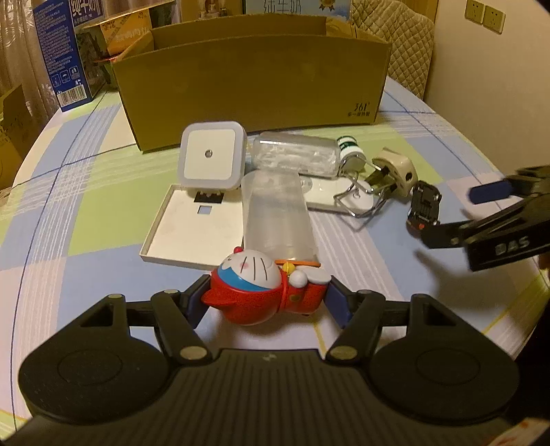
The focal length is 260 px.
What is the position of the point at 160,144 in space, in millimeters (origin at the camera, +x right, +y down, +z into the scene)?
(-136, -91, 293)

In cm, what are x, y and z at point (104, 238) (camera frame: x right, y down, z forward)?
(-16.2, 2.1, 21.6)

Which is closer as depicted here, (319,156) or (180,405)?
(180,405)

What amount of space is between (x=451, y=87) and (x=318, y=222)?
37.28 inches

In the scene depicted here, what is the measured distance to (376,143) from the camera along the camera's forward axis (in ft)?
1.032

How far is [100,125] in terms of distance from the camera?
356mm

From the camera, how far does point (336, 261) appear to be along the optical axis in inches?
8.00

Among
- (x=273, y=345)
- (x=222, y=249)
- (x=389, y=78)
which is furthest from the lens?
(x=389, y=78)

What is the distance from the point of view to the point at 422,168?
285 millimetres

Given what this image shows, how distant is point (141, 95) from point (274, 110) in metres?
0.158

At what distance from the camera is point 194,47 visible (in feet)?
0.687

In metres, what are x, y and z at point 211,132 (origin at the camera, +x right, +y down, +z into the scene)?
(-0.055, -0.080, 0.230)

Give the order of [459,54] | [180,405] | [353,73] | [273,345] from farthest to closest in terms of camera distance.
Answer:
[459,54]
[353,73]
[273,345]
[180,405]

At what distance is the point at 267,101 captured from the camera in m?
0.282

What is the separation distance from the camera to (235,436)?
0.034 m

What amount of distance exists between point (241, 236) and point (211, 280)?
9.0 centimetres

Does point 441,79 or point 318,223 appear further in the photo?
point 441,79

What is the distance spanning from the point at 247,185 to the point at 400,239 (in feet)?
0.492

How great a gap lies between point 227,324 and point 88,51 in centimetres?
60.3

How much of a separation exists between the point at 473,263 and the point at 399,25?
2.846 feet

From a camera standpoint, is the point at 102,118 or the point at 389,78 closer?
the point at 102,118

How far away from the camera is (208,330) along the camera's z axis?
16.7cm

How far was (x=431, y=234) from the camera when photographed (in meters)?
0.169
